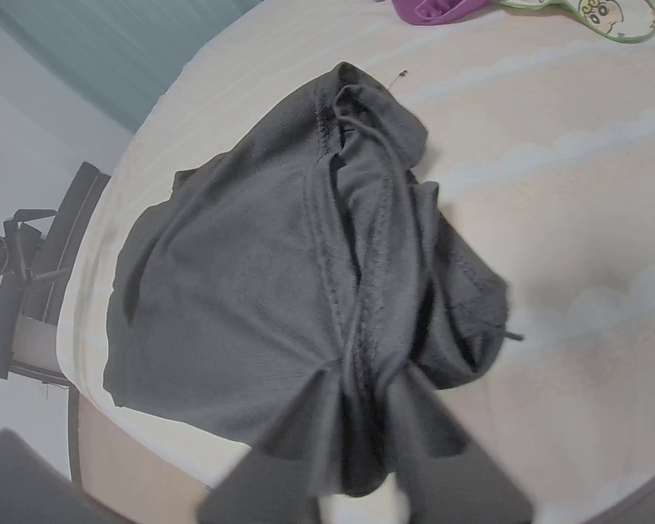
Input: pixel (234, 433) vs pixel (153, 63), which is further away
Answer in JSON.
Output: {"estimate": "pixel (153, 63)"}
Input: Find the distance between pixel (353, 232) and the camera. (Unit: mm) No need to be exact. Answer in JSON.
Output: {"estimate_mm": 145}
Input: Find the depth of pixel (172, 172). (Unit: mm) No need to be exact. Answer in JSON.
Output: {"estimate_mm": 326}
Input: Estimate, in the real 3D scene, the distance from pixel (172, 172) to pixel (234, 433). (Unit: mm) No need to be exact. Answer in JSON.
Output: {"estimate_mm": 334}
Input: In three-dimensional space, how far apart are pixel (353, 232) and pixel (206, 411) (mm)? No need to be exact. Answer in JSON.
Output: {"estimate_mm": 160}
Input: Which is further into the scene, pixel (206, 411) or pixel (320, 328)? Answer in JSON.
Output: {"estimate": "pixel (206, 411)"}
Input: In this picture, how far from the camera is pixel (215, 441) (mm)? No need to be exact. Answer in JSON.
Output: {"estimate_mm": 143}
